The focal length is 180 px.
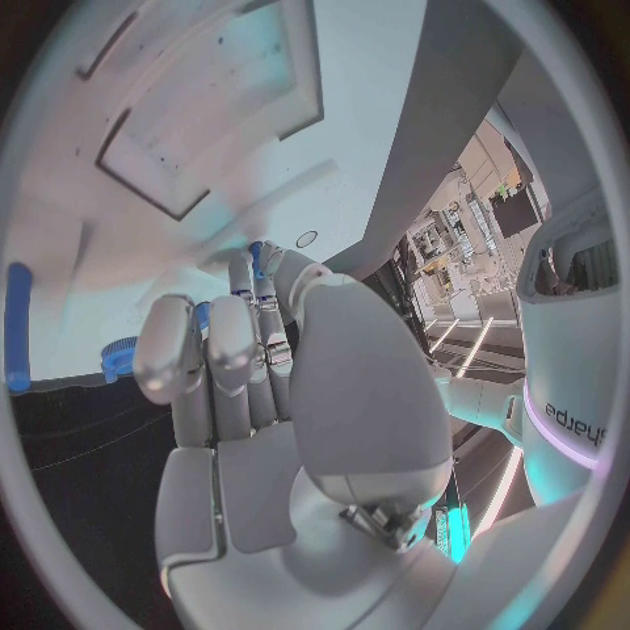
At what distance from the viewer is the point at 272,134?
51 mm

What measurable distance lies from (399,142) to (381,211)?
10.6cm

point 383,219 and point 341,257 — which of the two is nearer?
point 383,219

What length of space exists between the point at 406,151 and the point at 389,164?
20 millimetres

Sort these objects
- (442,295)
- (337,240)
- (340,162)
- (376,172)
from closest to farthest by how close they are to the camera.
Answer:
(340,162), (376,172), (337,240), (442,295)

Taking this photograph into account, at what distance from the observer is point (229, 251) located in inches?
4.83

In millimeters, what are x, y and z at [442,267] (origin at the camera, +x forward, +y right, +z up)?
(2633, 2444, 684)

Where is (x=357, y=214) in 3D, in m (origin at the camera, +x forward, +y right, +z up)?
(0.181, 0.055, 0.089)

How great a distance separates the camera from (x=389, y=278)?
2.327ft

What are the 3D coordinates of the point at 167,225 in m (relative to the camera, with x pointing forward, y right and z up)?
(0.073, -0.076, 0.039)

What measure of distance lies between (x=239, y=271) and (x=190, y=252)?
36 mm

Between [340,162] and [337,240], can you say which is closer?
[340,162]

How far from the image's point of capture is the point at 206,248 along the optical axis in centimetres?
10.8

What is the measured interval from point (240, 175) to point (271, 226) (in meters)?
0.050

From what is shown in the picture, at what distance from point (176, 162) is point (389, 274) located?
0.790 m

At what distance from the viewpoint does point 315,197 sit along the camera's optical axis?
0.121 metres

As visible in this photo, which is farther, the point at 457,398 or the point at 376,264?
the point at 376,264

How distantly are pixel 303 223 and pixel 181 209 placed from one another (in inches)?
4.09

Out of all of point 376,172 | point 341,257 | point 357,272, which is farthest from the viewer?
point 357,272

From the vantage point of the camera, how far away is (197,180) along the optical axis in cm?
5.0

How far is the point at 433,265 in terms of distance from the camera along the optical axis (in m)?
2.609

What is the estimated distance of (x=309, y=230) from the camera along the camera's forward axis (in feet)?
0.516

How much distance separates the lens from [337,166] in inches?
4.06
